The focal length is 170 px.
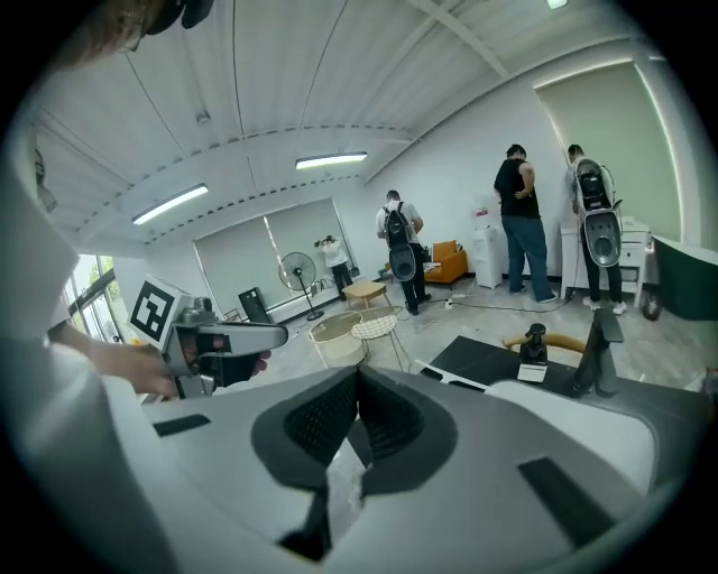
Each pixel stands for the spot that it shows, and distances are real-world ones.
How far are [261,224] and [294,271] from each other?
137.9 centimetres

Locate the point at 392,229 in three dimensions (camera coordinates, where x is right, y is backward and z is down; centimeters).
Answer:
(38.7, -191.4, -65.1)

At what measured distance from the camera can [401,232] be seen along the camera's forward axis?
1.905 meters

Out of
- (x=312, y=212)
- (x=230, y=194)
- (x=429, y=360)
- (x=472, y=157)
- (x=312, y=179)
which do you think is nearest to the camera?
(x=429, y=360)

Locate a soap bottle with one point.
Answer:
(533,342)

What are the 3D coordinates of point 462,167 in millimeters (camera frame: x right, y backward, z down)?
(1597, -2064, -1807)

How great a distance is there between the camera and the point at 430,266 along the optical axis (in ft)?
9.572

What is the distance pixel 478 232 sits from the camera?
201.2 cm

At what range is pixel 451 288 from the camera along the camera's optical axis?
2526 mm

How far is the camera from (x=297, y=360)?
6.769ft

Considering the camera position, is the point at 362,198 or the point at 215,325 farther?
the point at 362,198

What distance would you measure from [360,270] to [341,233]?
1.050 m

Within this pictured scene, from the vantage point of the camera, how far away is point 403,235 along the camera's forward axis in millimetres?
1923

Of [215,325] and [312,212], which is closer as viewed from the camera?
[215,325]

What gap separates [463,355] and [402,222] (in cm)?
172.2

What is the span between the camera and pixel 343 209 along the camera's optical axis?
13.159 ft

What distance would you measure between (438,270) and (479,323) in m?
1.265

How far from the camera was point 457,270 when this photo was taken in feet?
8.456
